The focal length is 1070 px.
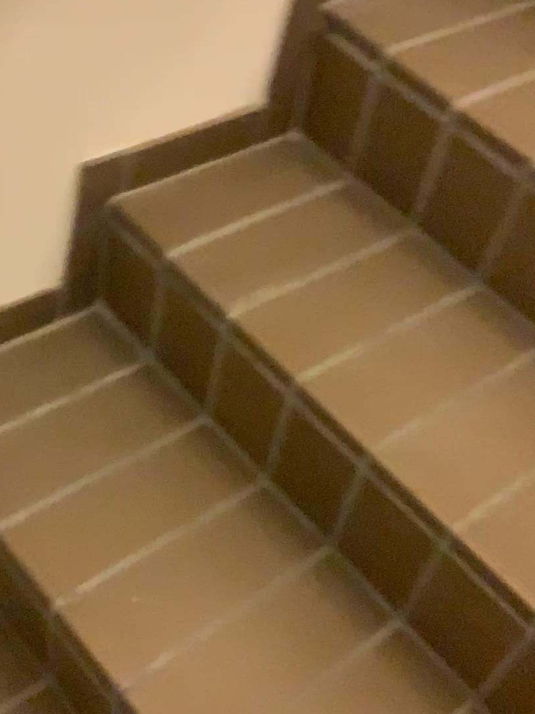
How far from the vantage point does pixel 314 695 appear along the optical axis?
3.41 feet

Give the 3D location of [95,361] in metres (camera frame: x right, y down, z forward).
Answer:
(-0.21, 0.01, 1.29)

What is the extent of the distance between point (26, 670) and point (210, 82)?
2.24 feet

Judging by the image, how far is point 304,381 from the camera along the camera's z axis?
1.09m

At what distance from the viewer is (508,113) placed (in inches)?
46.6

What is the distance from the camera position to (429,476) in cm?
103

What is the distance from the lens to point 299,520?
3.87 feet

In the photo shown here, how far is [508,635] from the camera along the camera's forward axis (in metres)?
1.00

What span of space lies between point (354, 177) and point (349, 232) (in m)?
0.08

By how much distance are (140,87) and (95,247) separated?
199 mm

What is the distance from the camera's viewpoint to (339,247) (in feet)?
4.08

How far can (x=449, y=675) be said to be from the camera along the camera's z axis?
1.08 metres

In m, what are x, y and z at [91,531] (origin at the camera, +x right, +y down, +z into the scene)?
(-0.18, 0.18, 1.10)

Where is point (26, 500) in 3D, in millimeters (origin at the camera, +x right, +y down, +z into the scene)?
(-254, 151, 1111)

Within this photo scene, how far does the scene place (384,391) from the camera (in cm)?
109
